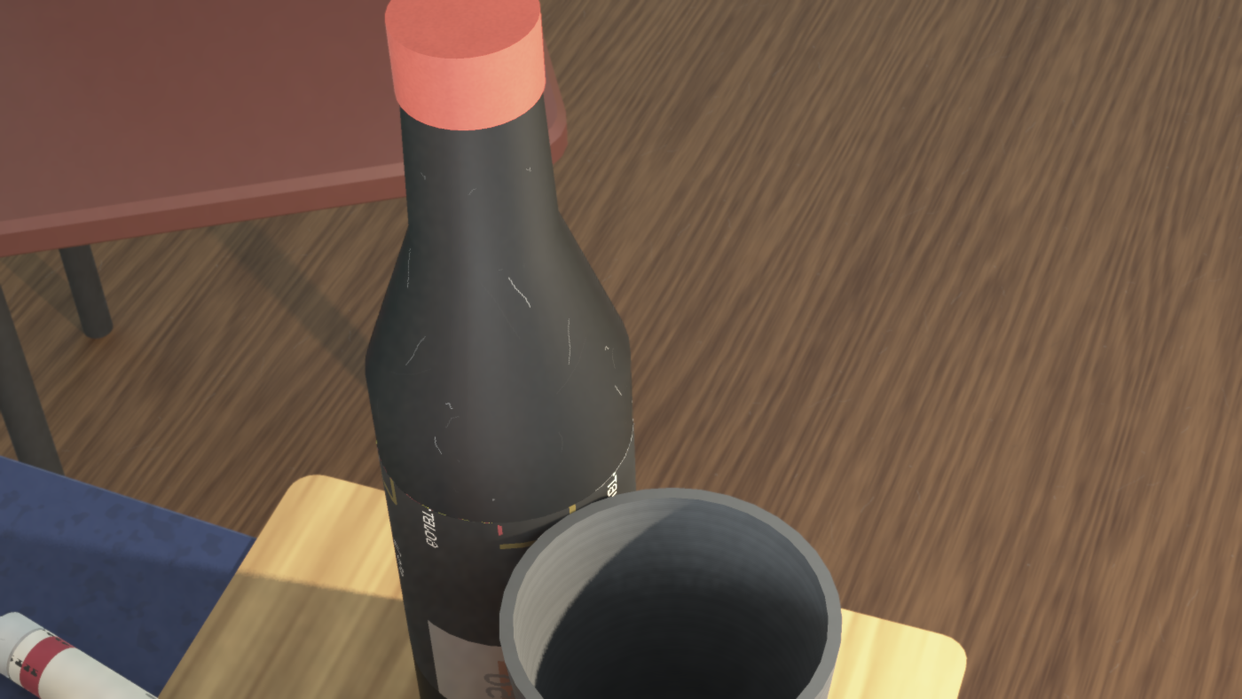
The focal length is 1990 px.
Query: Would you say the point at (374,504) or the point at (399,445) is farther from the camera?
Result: the point at (374,504)
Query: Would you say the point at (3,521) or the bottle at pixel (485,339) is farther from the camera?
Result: the point at (3,521)
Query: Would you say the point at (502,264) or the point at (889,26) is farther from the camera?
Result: the point at (889,26)
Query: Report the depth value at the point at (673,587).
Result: 468 mm
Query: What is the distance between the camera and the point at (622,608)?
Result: 469 mm
